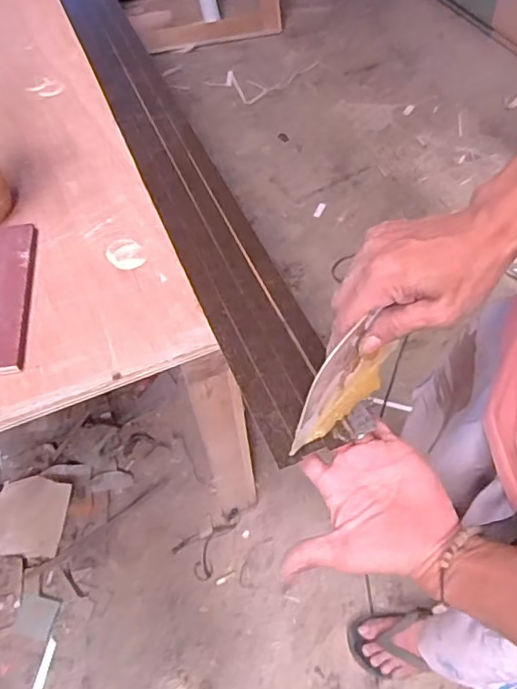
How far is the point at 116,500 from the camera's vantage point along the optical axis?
4.356 feet

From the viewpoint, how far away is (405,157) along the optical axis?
2.008m

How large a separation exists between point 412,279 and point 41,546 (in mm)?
1159

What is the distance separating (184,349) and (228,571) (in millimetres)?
848

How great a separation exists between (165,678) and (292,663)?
0.818ft

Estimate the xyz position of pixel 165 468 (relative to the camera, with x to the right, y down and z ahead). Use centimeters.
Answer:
(-21.7, 28.7, 135.9)

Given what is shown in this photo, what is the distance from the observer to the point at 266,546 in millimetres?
1267

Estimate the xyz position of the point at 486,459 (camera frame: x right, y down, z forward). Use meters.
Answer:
(0.231, 0.115, 0.567)

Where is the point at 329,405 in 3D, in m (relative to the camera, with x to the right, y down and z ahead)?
(0.058, 0.049, 0.461)

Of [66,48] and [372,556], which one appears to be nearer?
[372,556]

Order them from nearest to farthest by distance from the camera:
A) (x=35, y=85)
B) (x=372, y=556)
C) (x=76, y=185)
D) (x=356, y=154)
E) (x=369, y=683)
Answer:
(x=372, y=556) → (x=76, y=185) → (x=35, y=85) → (x=369, y=683) → (x=356, y=154)

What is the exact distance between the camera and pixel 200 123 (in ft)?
7.132

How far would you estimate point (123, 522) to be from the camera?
51.62 inches

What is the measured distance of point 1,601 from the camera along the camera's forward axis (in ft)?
4.019

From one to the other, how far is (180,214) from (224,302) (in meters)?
0.146

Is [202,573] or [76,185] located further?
[202,573]

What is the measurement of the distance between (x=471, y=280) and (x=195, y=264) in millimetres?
315

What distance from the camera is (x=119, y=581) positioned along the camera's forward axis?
1250mm

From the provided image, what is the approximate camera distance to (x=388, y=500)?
457 mm

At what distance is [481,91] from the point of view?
2263mm

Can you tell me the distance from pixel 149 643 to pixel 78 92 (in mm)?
1026

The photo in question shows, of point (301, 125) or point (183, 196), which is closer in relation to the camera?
point (183, 196)

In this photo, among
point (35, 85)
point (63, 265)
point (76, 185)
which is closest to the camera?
point (63, 265)
